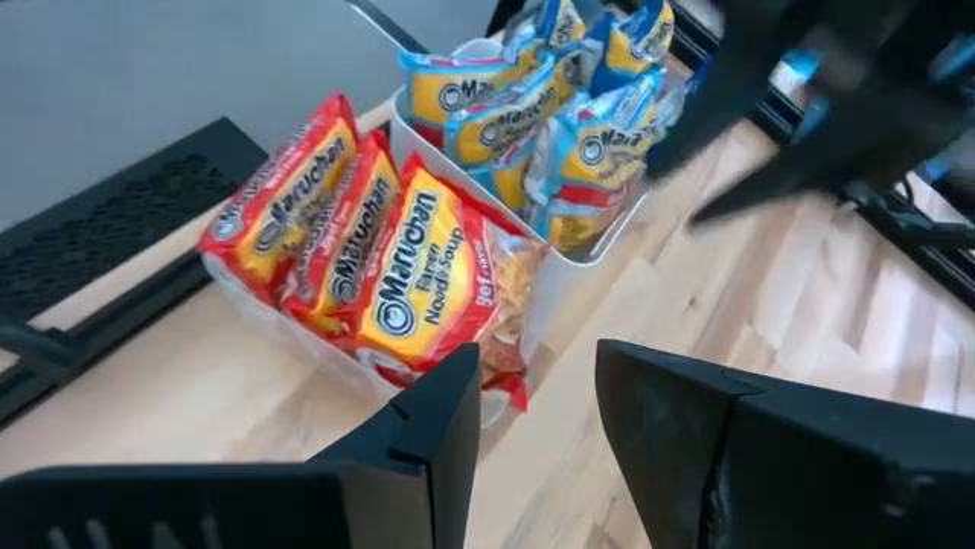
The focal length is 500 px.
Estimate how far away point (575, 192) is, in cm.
34.8
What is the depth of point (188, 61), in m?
1.32
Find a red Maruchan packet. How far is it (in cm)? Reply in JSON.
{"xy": [249, 246], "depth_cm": 26.0}
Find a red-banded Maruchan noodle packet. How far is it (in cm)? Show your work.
Location: (445, 295)
Endpoints: (371, 254), (524, 324)
Apparent size = sqrt((524 - 371)^2 + (324 - 254)^2) = 168 px
Actual size ≈ 9.8 cm
Depth = focal length * actual size / apparent size = 500 * 9.8 / 168 = 29.2 cm
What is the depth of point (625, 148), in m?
0.36
